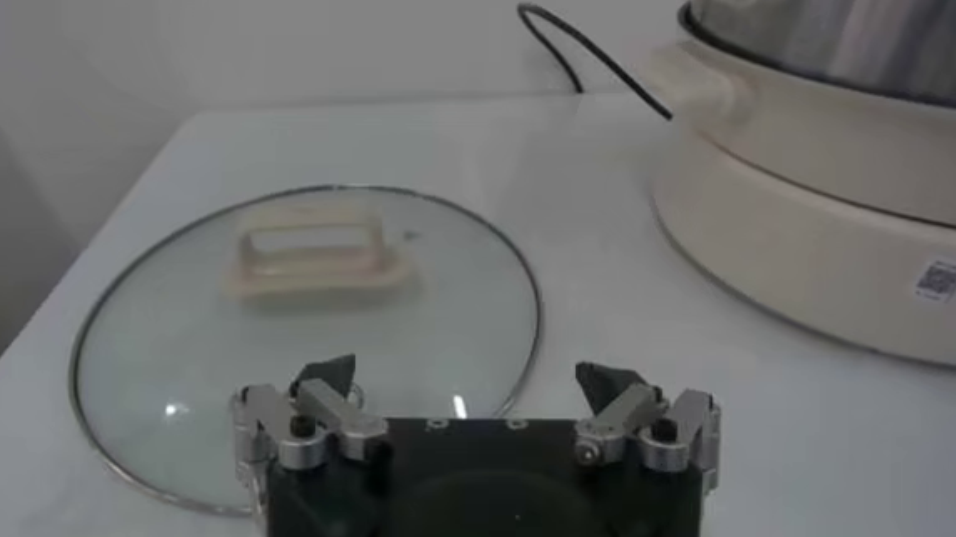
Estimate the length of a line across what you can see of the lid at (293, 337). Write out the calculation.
True span ~ 27.6 cm
Opposite edges: (80, 420), (517, 251)
Span in pixels = sqrt((517 - 80)**2 + (420 - 251)**2) = 469 px
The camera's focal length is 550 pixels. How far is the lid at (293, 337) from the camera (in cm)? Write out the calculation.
Depth = focal length * true span / span in pixels = 550 * 27.6 / 469 = 32.4 cm
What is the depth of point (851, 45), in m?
0.25
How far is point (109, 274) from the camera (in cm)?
38.1
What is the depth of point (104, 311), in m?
0.34
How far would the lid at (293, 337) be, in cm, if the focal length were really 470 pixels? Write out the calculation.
Depth = focal length * true span / span in pixels = 470 * 27.6 / 469 = 27.7 cm
